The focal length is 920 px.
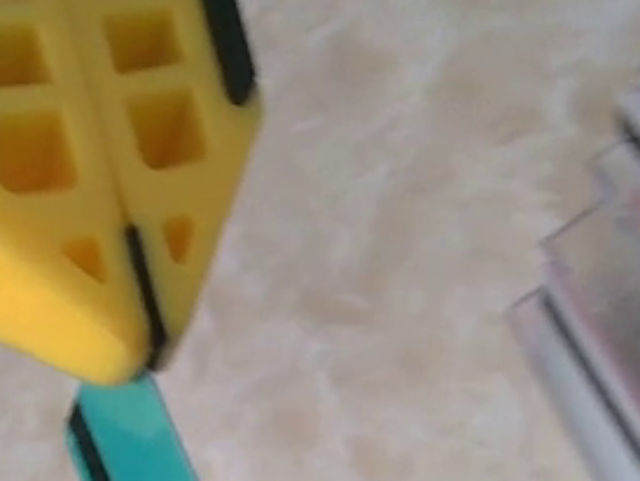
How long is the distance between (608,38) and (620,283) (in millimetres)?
120

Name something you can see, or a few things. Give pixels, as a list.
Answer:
- clear tray [629, 400]

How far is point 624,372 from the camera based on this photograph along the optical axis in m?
0.277

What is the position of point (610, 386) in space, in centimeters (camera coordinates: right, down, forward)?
(8.9, 4.5, 28.1)

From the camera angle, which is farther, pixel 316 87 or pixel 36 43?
pixel 316 87

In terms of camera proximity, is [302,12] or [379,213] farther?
[302,12]

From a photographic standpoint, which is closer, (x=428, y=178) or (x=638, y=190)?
(x=638, y=190)

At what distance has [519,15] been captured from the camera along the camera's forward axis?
449 mm

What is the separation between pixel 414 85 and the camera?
1.522 ft

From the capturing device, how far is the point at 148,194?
0.391 feet

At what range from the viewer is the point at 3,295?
4.52 inches

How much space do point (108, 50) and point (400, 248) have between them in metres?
0.303

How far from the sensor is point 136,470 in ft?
0.451

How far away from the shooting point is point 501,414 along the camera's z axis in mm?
348

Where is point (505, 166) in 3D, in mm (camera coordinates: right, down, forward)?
(79, -30, 408)

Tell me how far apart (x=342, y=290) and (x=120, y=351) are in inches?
12.17

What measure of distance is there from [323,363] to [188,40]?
292 mm

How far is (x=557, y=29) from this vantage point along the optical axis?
0.432 meters
